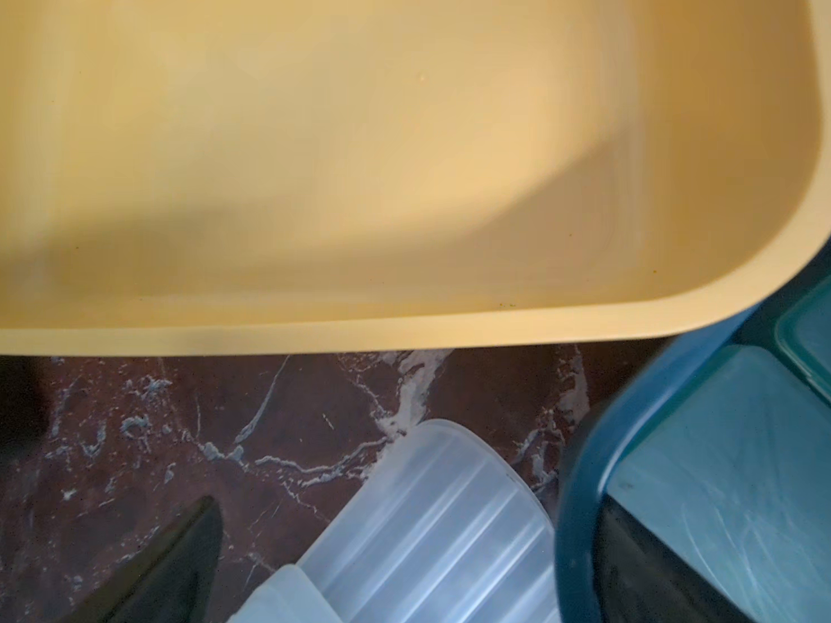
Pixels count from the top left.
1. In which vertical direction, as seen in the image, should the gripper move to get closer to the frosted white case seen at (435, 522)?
Down
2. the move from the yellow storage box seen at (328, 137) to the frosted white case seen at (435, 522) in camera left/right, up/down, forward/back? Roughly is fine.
5 cm to the right, 16 cm down, 4 cm back
